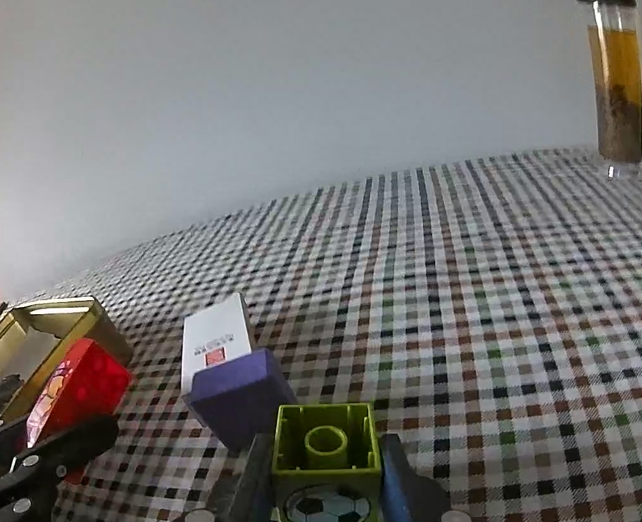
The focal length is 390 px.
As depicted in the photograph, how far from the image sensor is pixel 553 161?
0.35 m

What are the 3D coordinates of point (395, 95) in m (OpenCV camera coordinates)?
(0.076, -0.177, 0.379)

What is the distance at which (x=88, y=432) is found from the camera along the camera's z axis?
12.6 centimetres

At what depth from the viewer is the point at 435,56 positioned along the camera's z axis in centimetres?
35.2

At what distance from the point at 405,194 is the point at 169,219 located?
300 mm

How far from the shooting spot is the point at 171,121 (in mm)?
413

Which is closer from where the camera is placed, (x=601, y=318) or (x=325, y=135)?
(x=601, y=318)

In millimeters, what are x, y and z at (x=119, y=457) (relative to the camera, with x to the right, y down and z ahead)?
(-112, 102, 172)

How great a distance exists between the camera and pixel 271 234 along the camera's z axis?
1.181ft

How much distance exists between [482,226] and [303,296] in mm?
140

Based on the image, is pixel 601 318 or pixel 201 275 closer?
pixel 601 318

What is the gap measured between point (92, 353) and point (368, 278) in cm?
16.6

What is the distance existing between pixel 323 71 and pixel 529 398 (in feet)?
1.17

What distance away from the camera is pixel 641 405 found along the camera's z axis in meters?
0.11

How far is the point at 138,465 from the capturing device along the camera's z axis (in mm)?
165

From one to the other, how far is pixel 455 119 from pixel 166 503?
1.360ft

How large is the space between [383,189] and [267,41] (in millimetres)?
200

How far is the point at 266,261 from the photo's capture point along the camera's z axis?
0.31m

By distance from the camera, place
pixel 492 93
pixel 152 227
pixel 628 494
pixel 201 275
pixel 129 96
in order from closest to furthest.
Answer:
pixel 628 494
pixel 201 275
pixel 492 93
pixel 129 96
pixel 152 227

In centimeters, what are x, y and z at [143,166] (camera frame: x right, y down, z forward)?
(-21.8, -12.7, 44.3)

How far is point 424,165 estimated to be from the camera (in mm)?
409

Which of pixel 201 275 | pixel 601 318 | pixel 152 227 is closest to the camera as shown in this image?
pixel 601 318

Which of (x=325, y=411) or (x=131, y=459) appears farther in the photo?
(x=131, y=459)
